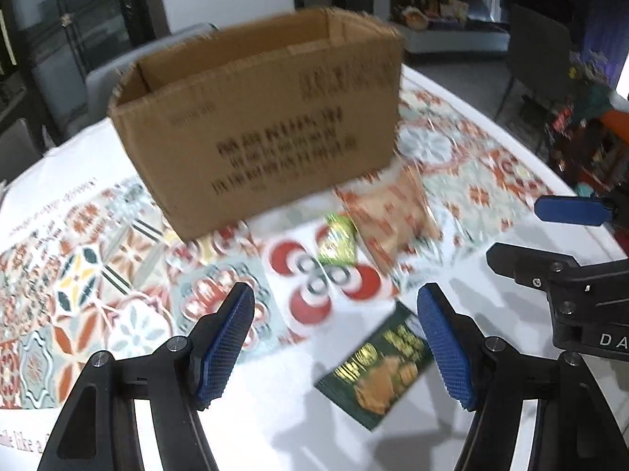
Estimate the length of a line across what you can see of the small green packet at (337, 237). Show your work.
Physical span: about 4.5 cm
Edge pixels: (336, 266), (339, 214)
Span in pixels = sqrt((339 - 336)^2 + (266 - 214)^2) = 52 px
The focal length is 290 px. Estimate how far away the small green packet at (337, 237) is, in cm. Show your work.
Distance from the camera = focal length * physical span / span in pixels = 290 * 4.5 / 52 = 25.1 cm
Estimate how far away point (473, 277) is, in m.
0.23
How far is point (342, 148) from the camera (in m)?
0.26
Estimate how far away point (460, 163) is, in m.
0.32
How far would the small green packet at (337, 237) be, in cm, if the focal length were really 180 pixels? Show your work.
Distance from the camera = focal length * physical span / span in pixels = 180 * 4.5 / 52 = 15.6 cm
